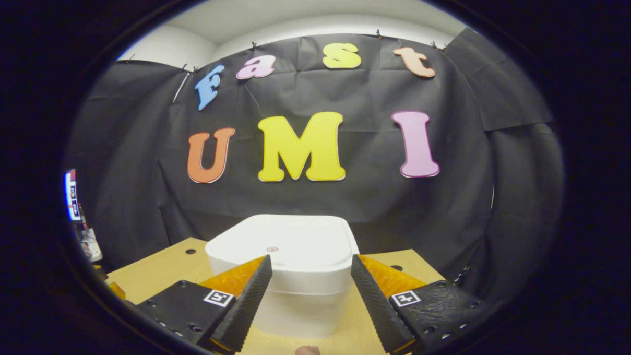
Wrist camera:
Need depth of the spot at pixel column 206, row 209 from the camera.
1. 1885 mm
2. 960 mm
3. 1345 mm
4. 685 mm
4.

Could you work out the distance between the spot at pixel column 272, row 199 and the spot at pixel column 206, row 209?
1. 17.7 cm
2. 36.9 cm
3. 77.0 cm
2.

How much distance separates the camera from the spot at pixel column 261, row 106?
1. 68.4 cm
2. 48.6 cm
1.

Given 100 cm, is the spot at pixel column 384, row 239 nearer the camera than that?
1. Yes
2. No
1.

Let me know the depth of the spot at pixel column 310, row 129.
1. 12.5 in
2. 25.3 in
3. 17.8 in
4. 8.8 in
2.

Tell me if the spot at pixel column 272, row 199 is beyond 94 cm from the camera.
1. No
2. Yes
1.

